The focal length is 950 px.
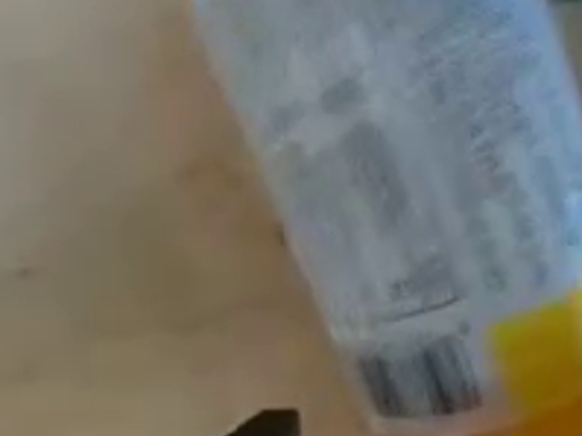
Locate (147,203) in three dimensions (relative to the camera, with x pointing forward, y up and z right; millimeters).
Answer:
(120, 2, -17)

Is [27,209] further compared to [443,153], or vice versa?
[27,209]

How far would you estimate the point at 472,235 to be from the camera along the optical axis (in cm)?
9.0

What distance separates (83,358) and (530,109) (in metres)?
0.06

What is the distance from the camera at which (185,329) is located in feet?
0.40

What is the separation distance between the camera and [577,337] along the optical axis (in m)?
0.09

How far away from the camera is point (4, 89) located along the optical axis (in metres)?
0.12

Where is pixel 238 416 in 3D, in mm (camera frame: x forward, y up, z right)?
(123, -26, -6)

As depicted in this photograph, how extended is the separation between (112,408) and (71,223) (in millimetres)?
23

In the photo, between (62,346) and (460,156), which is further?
(62,346)

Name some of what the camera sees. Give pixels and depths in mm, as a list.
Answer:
- yellow bottle (410,218): 91 mm

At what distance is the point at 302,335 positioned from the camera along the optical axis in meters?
0.12

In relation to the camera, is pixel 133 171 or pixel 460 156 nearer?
pixel 460 156

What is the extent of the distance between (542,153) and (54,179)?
2.34 inches

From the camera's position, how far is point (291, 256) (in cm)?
12.2

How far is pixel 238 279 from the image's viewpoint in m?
0.12

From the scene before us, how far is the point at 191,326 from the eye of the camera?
0.12m
